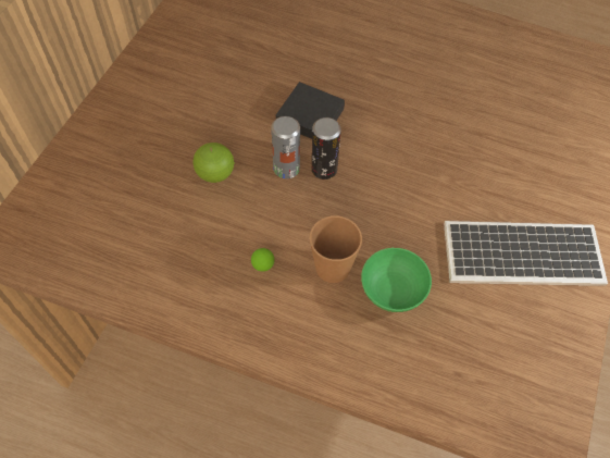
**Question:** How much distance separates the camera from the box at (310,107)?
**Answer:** 1.38 metres

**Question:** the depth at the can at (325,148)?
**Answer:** 1.23 metres

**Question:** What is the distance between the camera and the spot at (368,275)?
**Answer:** 1.19 metres

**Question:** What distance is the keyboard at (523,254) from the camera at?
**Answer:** 1.22 metres

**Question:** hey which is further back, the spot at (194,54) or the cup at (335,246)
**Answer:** the spot at (194,54)

